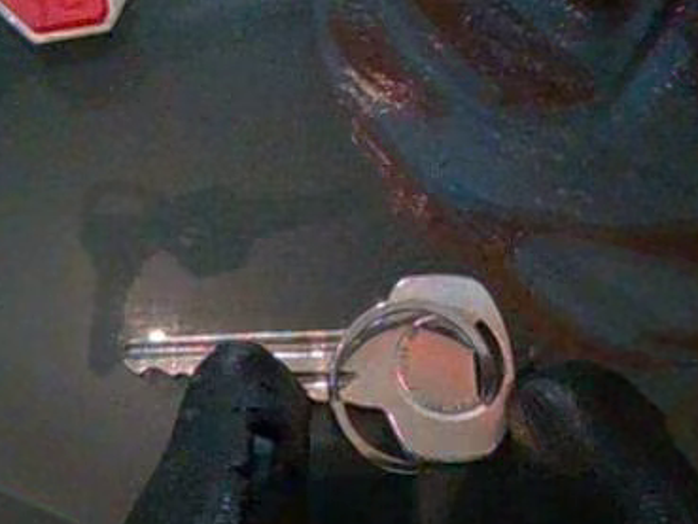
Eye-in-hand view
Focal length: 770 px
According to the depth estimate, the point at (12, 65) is 13.4 centimetres from the camera.
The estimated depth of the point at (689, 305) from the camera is 11.0 centimetres.
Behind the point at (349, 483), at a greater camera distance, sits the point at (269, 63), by 2.3 centimetres.
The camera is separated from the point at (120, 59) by 13.3 centimetres.
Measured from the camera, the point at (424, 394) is 10.8 centimetres away.
